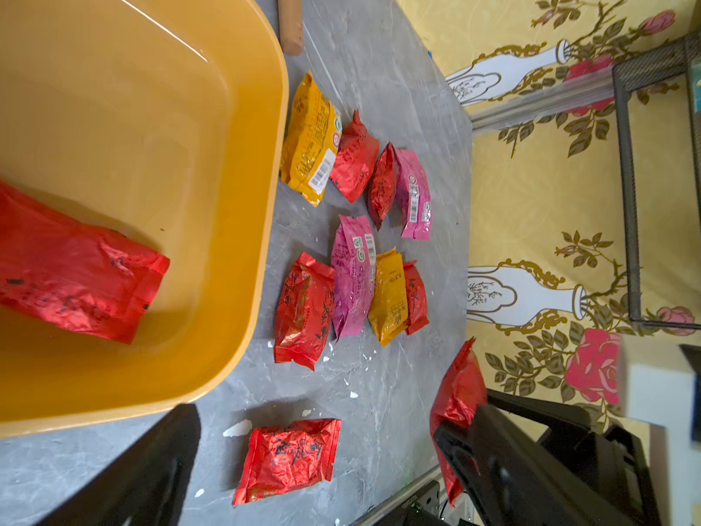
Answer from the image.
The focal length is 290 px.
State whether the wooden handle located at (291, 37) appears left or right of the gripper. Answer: Left for the wooden handle located at (291, 37).
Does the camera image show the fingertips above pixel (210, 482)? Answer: Yes.
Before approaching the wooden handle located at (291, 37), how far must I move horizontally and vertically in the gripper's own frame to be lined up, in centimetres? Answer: The in-plane displacement from the gripper axis to the wooden handle located at (291, 37) amounts to 3.6 cm to the left and 13.6 cm up.
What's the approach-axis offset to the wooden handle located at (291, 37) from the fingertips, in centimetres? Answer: It's 27.8 cm.
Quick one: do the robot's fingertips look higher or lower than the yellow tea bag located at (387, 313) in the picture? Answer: The robot's fingertips are lower in the picture.
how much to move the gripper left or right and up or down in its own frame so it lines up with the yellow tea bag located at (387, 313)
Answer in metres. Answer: Shift 0.074 m to the right and 0.139 m down.
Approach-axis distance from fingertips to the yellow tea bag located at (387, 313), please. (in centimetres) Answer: Approx. 23.7 cm.
